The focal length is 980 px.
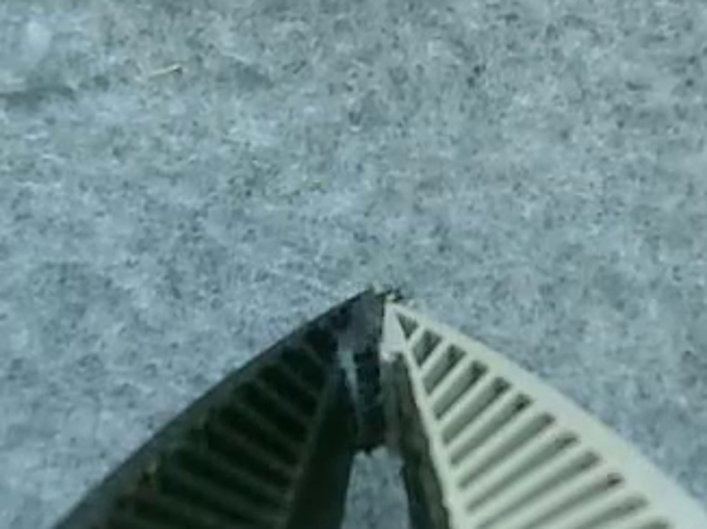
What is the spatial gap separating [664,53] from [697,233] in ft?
0.083

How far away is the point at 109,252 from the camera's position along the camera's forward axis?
0.140 meters

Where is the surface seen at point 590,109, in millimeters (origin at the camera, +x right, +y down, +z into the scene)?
(33, -22, 134)

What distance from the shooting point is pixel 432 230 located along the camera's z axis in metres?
0.136

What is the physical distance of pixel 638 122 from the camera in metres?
0.134

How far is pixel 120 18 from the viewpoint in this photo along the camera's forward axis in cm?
14.2

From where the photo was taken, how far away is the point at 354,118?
0.138 metres

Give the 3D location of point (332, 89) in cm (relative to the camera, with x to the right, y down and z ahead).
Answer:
(-0.3, -2.5, 13.8)

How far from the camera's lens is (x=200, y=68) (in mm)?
140

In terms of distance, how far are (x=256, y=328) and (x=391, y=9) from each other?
1.92 inches

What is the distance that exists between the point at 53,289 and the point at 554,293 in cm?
6.9

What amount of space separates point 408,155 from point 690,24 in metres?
0.043

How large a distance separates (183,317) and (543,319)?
0.049 m

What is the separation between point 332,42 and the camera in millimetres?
138

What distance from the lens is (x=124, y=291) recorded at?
14.0cm

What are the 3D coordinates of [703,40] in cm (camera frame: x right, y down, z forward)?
(4.9, -3.1, 13.3)

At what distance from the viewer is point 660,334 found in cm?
13.2
